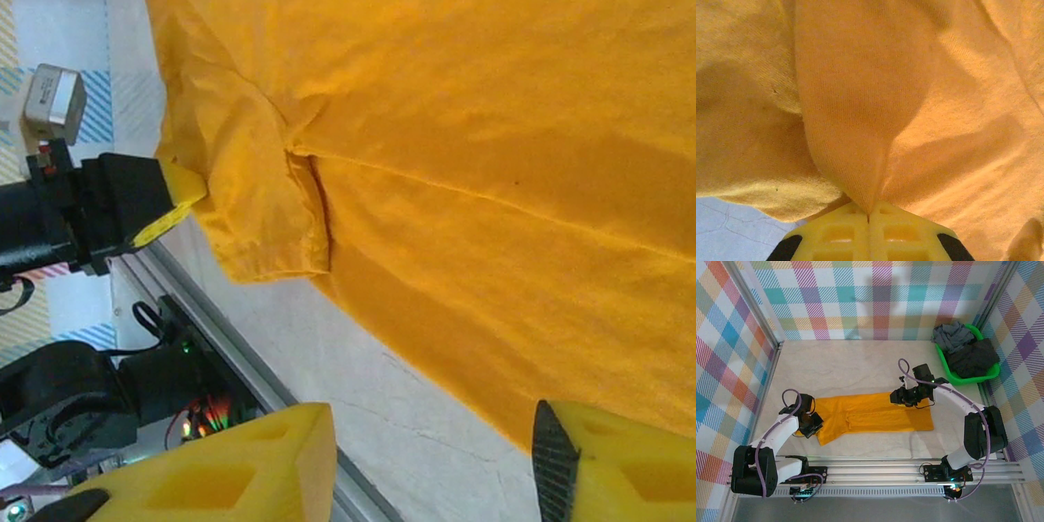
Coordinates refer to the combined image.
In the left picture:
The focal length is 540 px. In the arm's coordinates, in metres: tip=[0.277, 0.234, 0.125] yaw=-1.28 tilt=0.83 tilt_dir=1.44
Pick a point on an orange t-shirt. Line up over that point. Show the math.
Orange t-shirt: at (543, 141)
Spot straight below the gripper: (683, 295)
Offset right in the picture ~ -0.052 m
Offset up in the picture ~ 0.049 m
Picture right, in the arm's axes = (cos(yaw), sin(yaw)) = (cos(-1.28), sin(-1.28)) = (0.287, -0.958)
Picture up, in the arm's axes = (-sin(yaw), cos(yaw)) = (0.958, 0.287)
Move = offset right * picture right + offset up * picture up = -0.052 * (0.287, -0.958) + 0.049 * (0.958, 0.287) = (0.032, 0.064) m
New position = tip + move = (0.277, 0.234) + (0.032, 0.064) = (0.309, 0.298) m
Distance to move = sqrt(0.032**2 + 0.064**2) = 0.072 m
Lined up before the move (within 0.02 m)? 0.072 >= 0.02, so no
